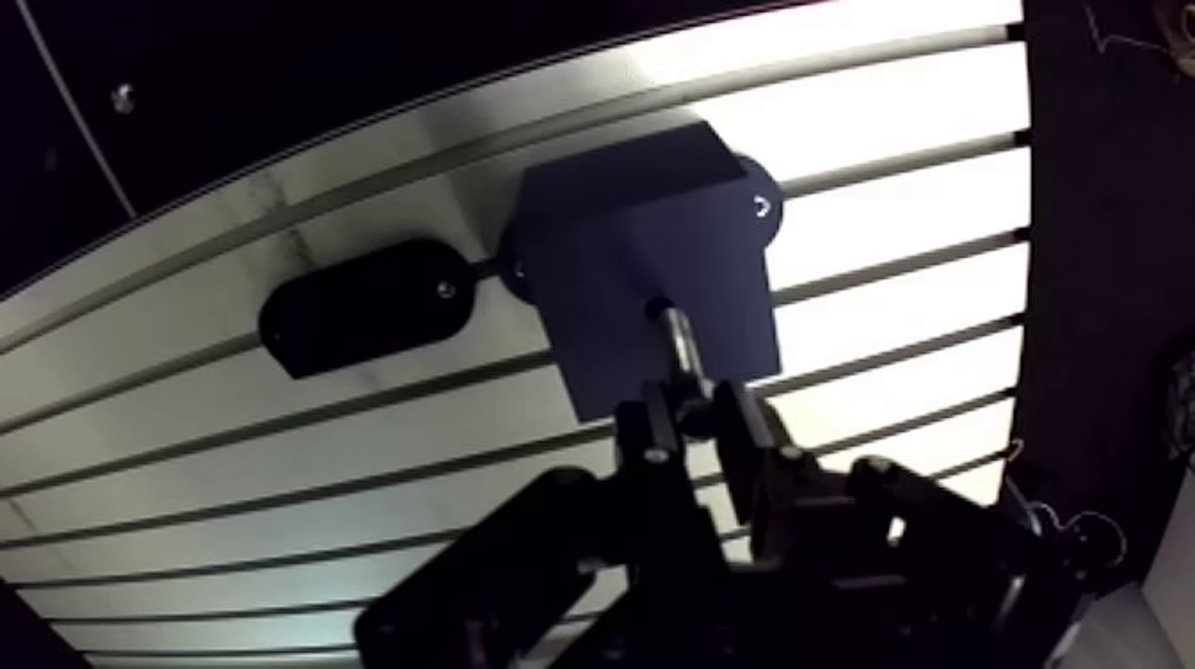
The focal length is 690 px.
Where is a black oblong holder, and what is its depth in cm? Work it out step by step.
Location: (365, 306)
Opposite edges: (353, 260), (384, 355)
Apparent size = √((384 − 353)² + (355 − 260)²) = 100 px
Actual size ≈ 4.4 cm
Distance from the camera = focal length × actual size / apparent size = 690 × 4.4 / 100 = 30.4 cm
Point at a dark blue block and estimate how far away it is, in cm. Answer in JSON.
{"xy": [649, 249], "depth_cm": 20.7}
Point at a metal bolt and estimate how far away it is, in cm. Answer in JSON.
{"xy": [676, 347], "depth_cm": 19.1}
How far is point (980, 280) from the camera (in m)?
0.290
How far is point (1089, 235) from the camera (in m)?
1.315
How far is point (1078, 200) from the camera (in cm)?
126.7
